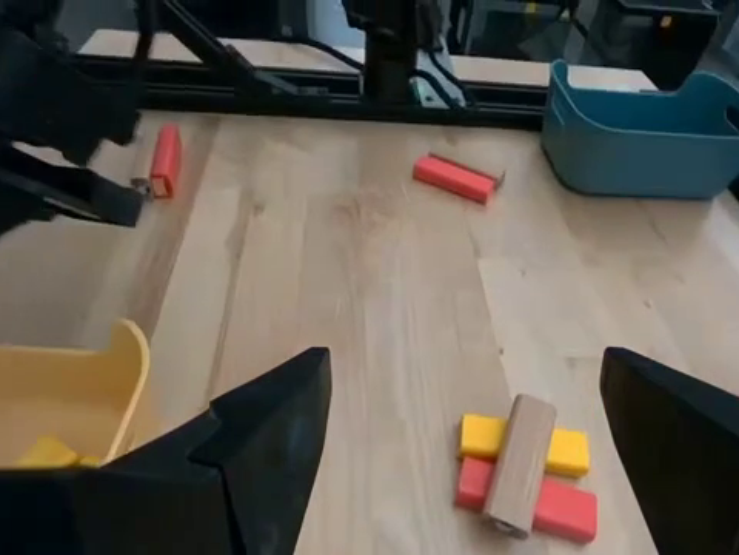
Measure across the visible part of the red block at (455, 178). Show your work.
Physical span ≈ 7.6 cm
Edge pixels: (416, 164), (491, 192)
Span in pixels = √((491 - 416)² + (192 - 164)²) = 80 px
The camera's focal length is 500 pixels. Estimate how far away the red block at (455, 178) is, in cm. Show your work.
Depth = focal length · physical span / span in pixels = 500 · 7.6 / 80 = 47.5 cm
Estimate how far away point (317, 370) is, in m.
0.094
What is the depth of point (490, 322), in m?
0.368
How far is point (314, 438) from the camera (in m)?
0.092
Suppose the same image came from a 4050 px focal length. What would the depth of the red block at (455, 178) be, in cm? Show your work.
Depth = focal length · physical span / span in pixels = 4050 · 7.6 / 80 = 384.8 cm
